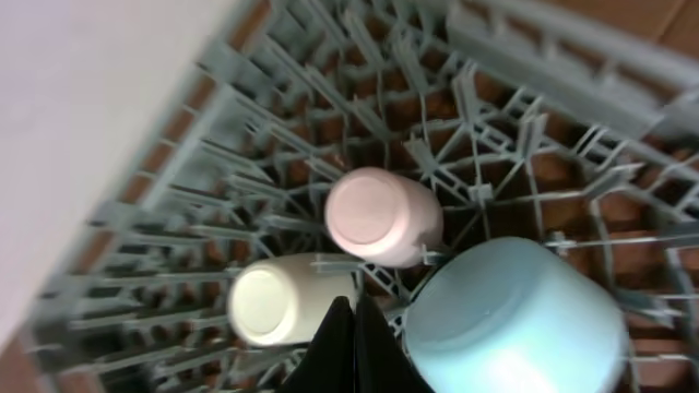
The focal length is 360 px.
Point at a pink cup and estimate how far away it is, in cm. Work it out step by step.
Position in the image: (381, 216)
Endpoints: (368, 259), (400, 176)
Size in the image = √((400 − 368)² + (259 − 176)²) = 89 px
Physical size ≈ 5.7 cm
Distance from the camera = focal length × physical size ÷ size in the image = 360 × 5.7 ÷ 89 = 23.1 cm
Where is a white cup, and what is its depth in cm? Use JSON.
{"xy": [273, 302], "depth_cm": 24.0}
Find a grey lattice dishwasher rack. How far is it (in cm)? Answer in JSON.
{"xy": [546, 66], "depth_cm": 24.5}
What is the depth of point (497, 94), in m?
0.310
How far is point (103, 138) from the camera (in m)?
0.441
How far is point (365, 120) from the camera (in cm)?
32.7
